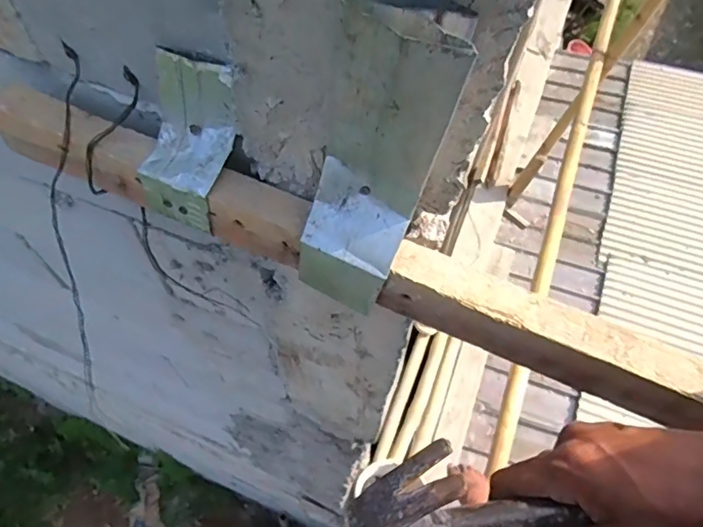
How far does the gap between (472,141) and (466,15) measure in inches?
3.34

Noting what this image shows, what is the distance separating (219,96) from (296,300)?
253 mm

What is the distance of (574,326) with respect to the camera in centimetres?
36.1

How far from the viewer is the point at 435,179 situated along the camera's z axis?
0.337m

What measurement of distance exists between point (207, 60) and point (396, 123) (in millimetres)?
151

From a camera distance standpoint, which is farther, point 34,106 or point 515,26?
point 34,106

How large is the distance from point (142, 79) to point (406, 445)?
199.1cm

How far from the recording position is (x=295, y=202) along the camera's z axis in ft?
1.275

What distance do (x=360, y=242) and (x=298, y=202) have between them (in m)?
0.061

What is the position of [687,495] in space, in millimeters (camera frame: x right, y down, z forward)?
(164, 113, 249)

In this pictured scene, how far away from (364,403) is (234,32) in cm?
58.7

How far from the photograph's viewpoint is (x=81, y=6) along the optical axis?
0.353 meters

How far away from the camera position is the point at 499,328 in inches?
14.50

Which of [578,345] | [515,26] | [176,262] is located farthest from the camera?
[176,262]

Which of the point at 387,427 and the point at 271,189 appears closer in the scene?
the point at 271,189

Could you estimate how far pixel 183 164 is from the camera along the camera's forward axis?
15.39 inches

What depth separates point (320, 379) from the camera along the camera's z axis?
0.752 meters

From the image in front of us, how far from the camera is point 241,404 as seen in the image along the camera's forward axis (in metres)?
1.234

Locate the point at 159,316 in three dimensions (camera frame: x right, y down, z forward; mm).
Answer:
(-326, 90, 868)

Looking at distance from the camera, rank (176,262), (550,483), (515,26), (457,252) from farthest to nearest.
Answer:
1. (457,252)
2. (176,262)
3. (550,483)
4. (515,26)

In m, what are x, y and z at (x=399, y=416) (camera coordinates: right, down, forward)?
(0.199, 0.628, 2.095)

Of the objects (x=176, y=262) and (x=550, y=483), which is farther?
(x=176, y=262)

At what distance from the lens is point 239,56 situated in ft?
1.015
